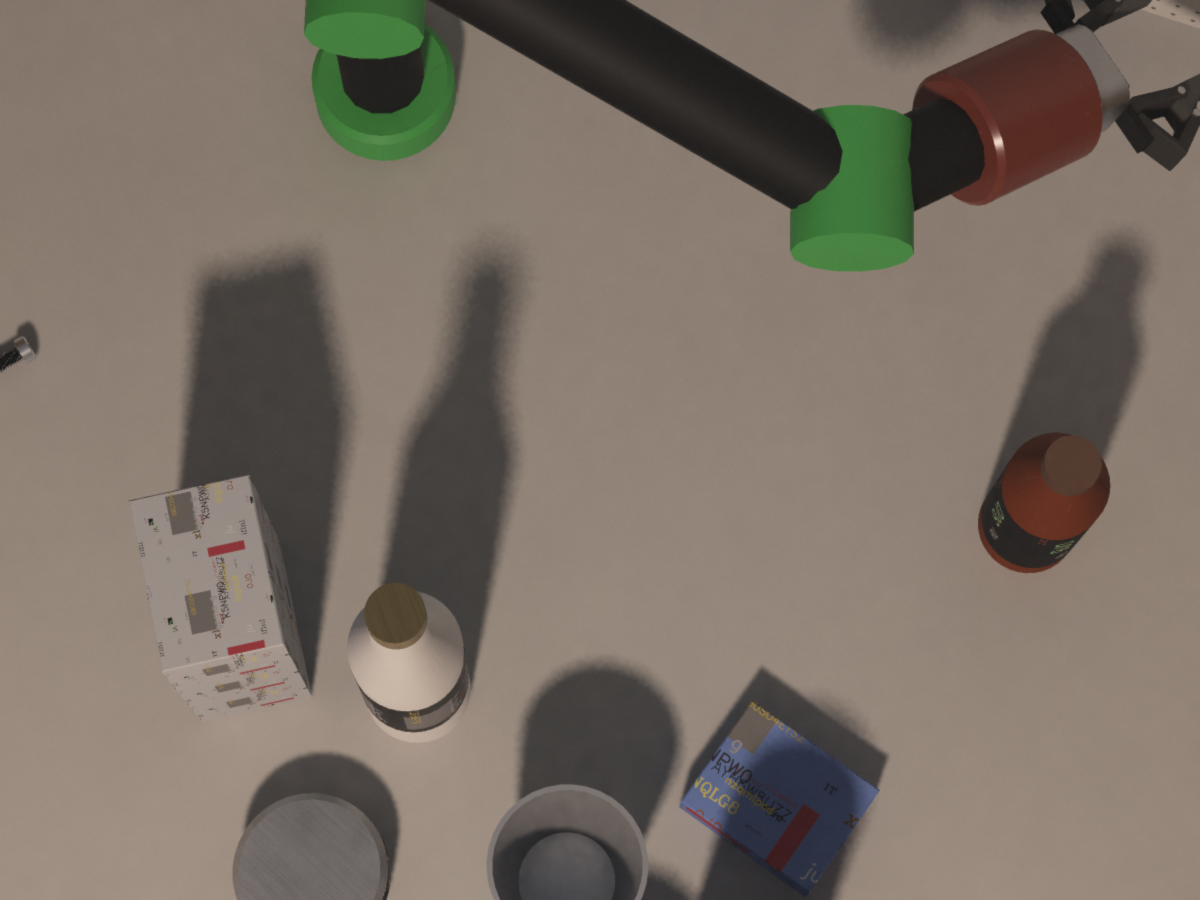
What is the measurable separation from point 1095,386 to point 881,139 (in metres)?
0.278

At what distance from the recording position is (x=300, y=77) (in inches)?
65.51

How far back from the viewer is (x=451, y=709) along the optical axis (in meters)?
1.509

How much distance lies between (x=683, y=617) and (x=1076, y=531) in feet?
0.766

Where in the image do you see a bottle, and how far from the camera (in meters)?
(1044, 502), 1.481 meters

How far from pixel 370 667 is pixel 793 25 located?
50.8 cm

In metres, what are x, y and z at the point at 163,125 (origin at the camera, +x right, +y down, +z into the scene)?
(-0.260, -0.193, 1.655)

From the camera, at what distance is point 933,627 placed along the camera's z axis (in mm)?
1587

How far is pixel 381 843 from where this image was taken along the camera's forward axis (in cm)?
152.0

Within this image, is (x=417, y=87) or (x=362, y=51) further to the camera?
(x=417, y=87)

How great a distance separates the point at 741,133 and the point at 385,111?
297 mm

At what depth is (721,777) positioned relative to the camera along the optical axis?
1.537 metres

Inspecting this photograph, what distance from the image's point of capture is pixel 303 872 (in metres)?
1.513

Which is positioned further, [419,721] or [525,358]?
[525,358]

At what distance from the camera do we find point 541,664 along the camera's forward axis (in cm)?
157.9

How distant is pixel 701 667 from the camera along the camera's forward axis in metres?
1.579

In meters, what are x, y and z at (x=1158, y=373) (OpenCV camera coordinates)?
(0.327, -0.045, 1.627)
